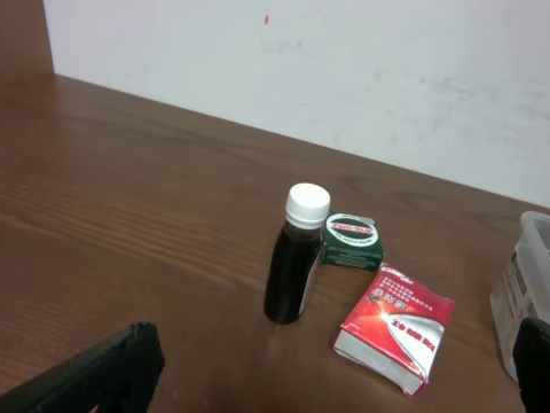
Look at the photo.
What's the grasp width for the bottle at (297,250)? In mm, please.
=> 35 mm
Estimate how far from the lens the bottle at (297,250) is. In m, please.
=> 0.264 m
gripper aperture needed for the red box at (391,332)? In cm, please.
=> 6.7 cm
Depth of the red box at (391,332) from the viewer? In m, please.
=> 0.273 m
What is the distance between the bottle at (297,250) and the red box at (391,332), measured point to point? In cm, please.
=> 9.2 cm
